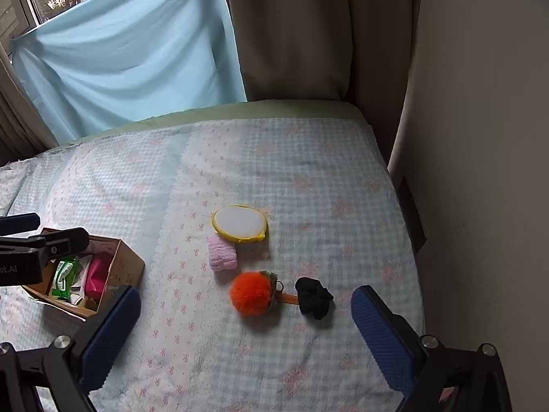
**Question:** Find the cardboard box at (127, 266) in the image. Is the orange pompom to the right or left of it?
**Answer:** right

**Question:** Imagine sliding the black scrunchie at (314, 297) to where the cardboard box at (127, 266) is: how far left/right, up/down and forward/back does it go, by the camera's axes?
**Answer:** 34.6cm to the left, 2.9cm up, 8.3cm forward

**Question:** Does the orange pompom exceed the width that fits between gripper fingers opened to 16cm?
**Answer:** no

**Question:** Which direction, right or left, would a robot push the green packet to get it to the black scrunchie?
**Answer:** right

